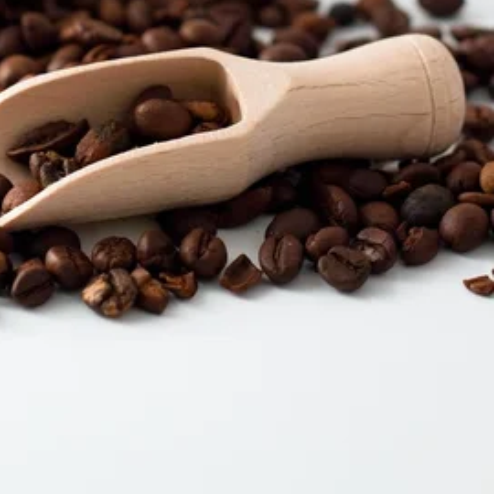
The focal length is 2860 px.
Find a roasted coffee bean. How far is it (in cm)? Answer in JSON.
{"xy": [50, 139], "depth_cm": 52.2}
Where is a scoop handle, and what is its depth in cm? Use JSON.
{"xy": [370, 103], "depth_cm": 52.0}
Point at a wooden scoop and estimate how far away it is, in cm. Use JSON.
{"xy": [240, 152], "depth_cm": 50.7}
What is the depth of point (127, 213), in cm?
51.1
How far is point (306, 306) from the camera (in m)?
0.500
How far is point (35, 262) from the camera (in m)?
0.501
